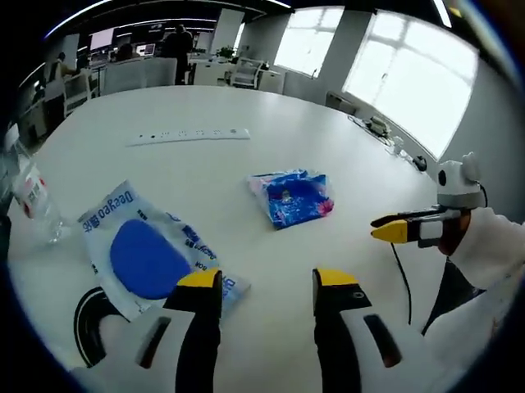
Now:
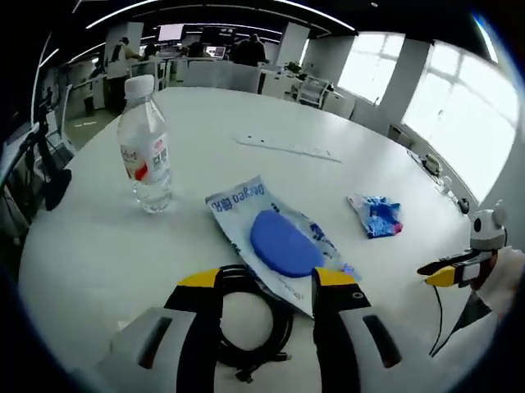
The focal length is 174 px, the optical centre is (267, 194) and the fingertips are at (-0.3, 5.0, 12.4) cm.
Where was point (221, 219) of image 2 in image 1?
[89, 240]
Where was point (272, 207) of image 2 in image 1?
[139, 215]
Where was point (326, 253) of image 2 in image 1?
[199, 264]
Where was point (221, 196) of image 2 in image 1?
[89, 214]
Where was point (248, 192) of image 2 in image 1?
[113, 204]
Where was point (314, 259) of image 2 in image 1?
[180, 275]
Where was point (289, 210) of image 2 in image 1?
[158, 214]
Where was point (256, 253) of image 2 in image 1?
[115, 274]
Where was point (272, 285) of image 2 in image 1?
[126, 310]
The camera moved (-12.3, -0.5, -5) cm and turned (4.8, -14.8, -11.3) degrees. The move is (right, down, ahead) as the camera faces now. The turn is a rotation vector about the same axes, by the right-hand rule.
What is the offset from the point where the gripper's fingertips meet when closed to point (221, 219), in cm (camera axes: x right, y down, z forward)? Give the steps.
In image 1: (89, 240)
Lens distortion: too large to triangulate
Depth by eye ≈ 21.1 cm
Right of the camera ≈ -5.8 cm
Down from the camera ≈ 3.2 cm
Offset = (right, down, depth) − fingertips = (-5.8, 3.2, 21.1) − (-0.3, 5.0, 12.4) = (-5.5, -1.8, 8.7) cm
If I closed now, would that point be between the fingertips? no
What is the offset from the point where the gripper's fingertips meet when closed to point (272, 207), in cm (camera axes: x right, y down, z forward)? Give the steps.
In image 1: (139, 215)
Lens distortion: too large to triangulate
Depth by eye ≈ 25.8 cm
Right of the camera = (x − centre x) × depth ÷ focal length = (272 − 267) × 25.8 ÷ 174 = 0.7 cm
Down from the camera = (y − centre y) × depth ÷ focal length = (207 − 194) × 25.8 ÷ 174 = 1.9 cm
Offset = (right, down, depth) − fingertips = (0.7, 1.9, 25.8) − (-0.3, 5.0, 12.4) = (1.0, -3.1, 13.4) cm
If I closed now, would that point be between the fingertips? no
